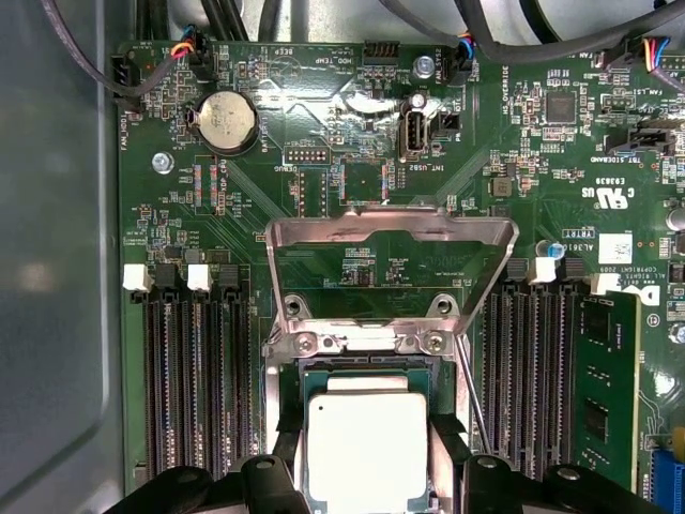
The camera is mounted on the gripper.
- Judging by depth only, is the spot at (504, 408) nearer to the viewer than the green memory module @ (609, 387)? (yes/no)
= no
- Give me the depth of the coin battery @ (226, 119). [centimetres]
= 14.7
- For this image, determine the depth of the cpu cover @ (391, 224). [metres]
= 0.156
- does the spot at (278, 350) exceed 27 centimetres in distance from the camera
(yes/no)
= no
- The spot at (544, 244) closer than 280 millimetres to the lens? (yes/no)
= yes
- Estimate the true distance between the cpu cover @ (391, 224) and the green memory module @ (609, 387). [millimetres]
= 91
